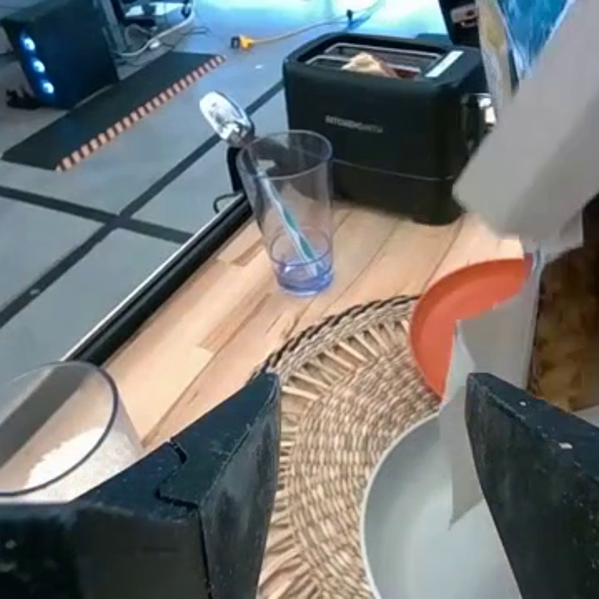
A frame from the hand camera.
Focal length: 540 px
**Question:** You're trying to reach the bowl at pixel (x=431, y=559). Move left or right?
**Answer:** right

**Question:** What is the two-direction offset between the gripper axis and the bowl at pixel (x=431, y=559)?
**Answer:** 0.056 metres to the right, 0.209 metres down

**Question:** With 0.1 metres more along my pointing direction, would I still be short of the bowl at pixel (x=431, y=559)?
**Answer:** yes

